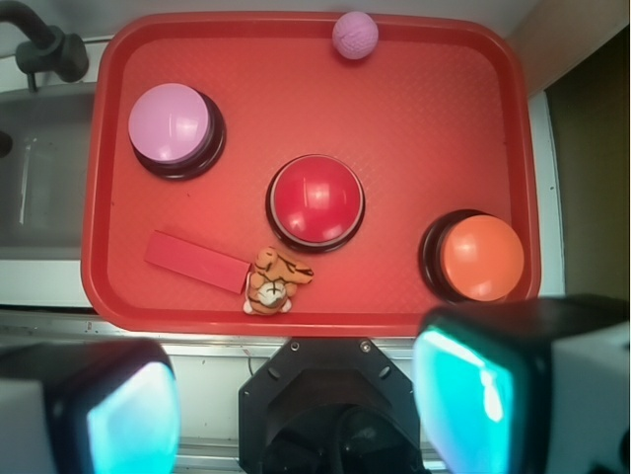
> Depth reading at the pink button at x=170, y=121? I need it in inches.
10.5 inches
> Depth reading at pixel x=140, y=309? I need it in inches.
11.2 inches
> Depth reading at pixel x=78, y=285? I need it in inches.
11.6 inches
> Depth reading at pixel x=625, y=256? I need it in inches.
9.5 inches
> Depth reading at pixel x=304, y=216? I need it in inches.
10.2 inches
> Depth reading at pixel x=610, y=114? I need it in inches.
9.5 inches
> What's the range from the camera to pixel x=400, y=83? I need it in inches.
12.1 inches
